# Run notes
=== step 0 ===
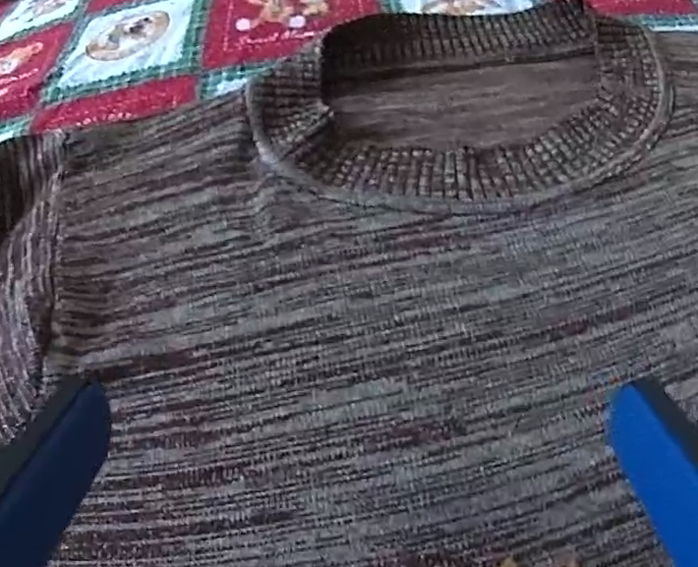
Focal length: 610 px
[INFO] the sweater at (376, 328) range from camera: 178 millimeters
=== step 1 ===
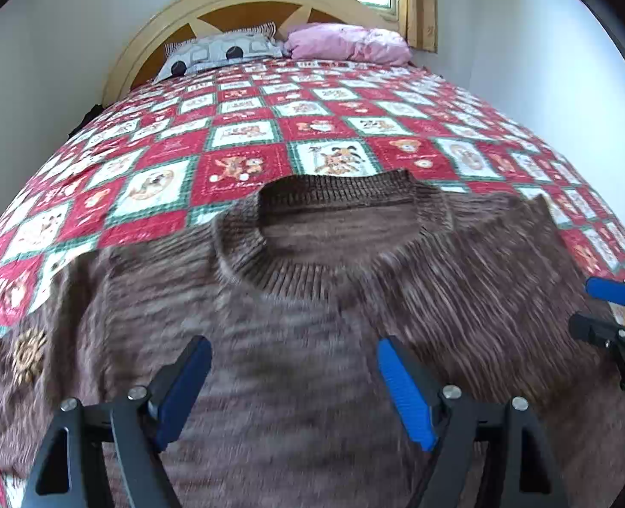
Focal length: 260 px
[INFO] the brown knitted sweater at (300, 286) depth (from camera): 151 millimeters
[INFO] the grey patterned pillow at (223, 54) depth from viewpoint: 882 millimeters
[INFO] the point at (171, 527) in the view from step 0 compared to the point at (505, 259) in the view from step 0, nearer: The point at (171, 527) in the view from step 0
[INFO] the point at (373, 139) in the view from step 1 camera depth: 294 millimeters
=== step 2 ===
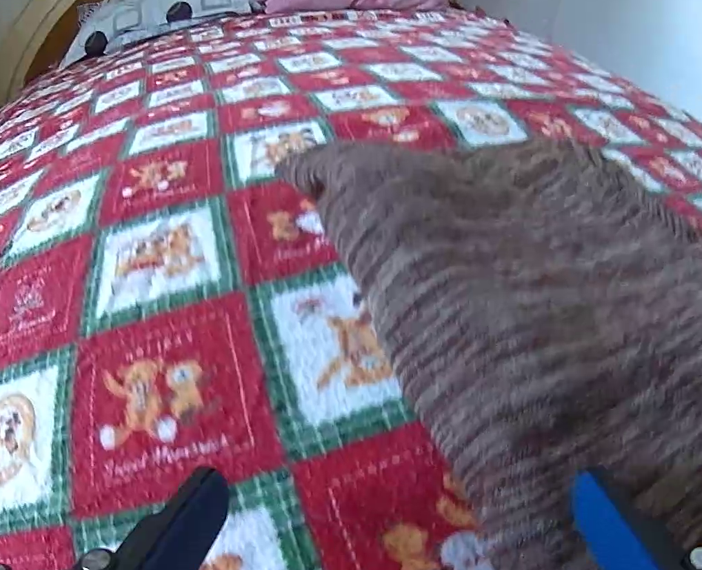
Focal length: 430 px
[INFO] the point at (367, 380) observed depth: 169 millimeters
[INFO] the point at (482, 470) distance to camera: 115 millimeters
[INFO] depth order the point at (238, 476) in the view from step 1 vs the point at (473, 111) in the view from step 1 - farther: The point at (473, 111) in the view from step 1
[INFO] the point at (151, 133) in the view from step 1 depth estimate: 386 millimeters
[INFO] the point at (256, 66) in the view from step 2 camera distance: 548 millimeters
